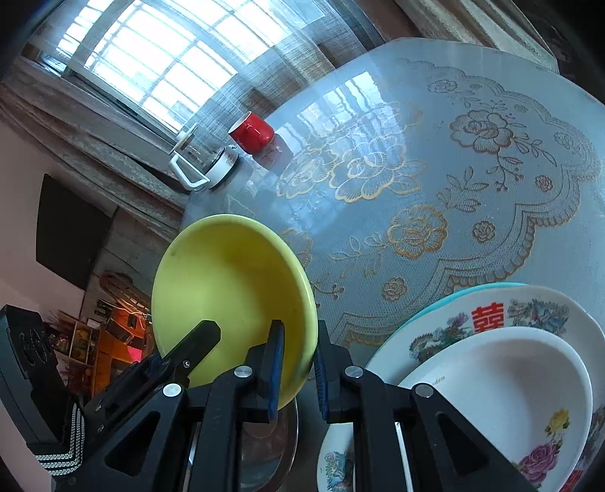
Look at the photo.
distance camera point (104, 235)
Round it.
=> ~1.11m
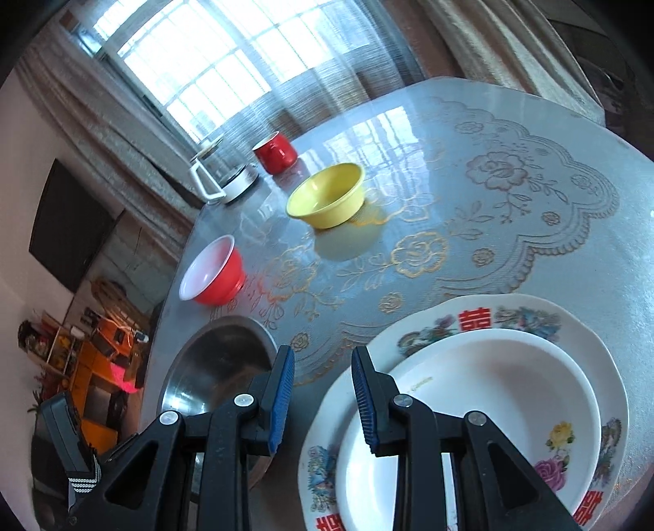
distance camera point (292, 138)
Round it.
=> ~0.98m
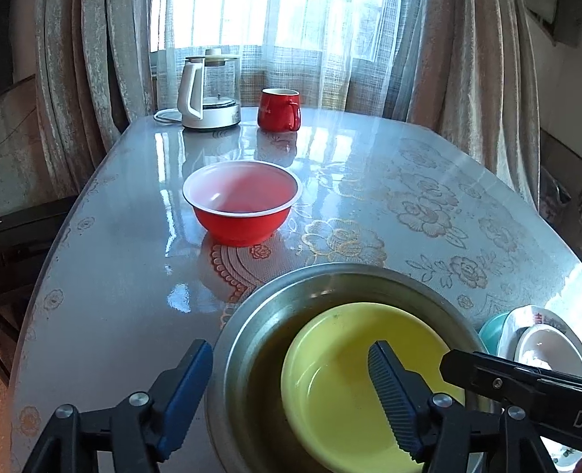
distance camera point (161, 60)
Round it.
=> ~0.73m
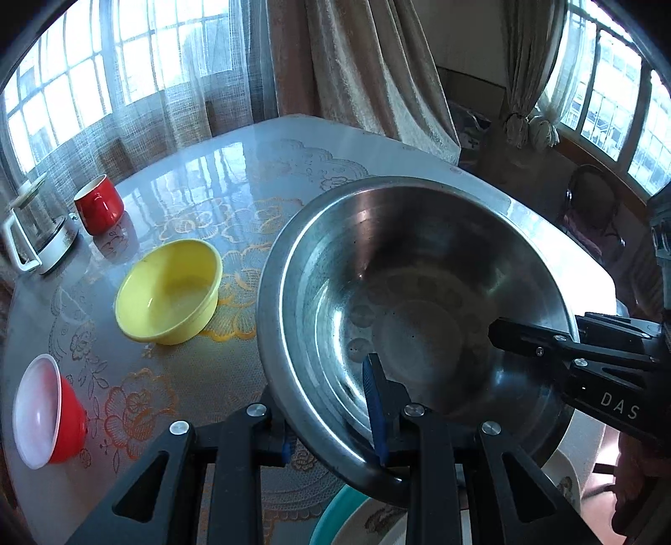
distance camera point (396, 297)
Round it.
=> ~0.17m
